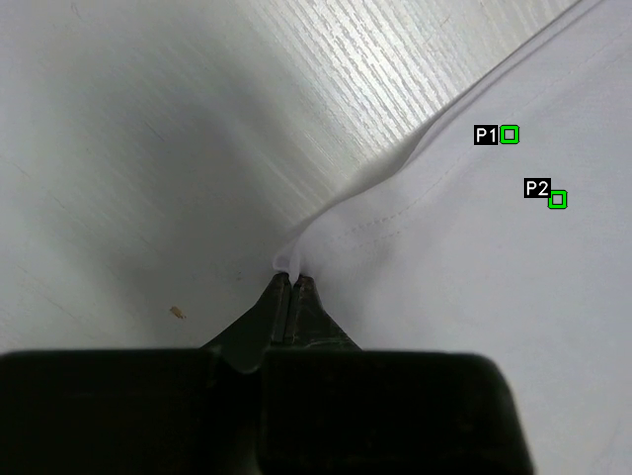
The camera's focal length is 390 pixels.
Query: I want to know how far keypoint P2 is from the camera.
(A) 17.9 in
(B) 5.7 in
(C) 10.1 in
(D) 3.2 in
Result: B
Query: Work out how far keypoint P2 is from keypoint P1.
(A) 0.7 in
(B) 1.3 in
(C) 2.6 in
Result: B
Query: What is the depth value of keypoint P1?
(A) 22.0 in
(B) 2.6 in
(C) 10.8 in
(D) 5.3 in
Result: D
